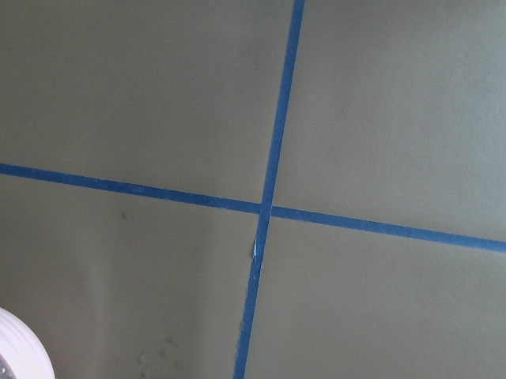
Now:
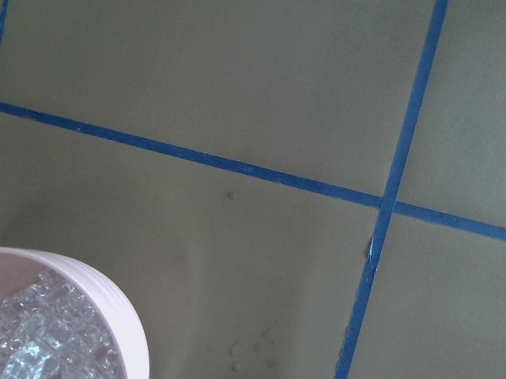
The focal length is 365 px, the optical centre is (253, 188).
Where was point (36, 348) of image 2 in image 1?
out of view
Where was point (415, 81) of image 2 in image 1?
[278, 101]
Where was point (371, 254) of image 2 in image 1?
[255, 255]
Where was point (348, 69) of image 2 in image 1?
[220, 92]
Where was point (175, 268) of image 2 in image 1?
[76, 291]
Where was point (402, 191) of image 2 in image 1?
[276, 197]
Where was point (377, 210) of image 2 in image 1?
[257, 215]
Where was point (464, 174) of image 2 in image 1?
[325, 178]
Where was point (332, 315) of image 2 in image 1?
[227, 312]
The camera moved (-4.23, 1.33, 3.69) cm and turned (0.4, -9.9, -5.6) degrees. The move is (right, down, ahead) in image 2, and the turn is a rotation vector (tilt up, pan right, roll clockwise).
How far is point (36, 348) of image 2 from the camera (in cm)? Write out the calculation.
Same point in image 1: out of view, so can't triangulate
Estimated depth ≈ 28.1 cm
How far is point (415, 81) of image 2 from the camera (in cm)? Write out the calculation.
Same point in image 1: (278, 101)
Lens distortion: small
With the camera's turn undone = (278, 101) rotated by (-0.4, 9.9, 5.6) degrees = (351, 107)
Disparity in x = 351 - 415 = -64 px
Pixels from centre = 351 - 253 = 98 px
Depth = (focal length · move right - pixels from centre · move ahead) / disparity = (365 · (-4.23) - 98 · 3.69) / (-64) = (-1543.95 - 361.62) / (-64) = -1905.57 / (-64) = 29.8 cm
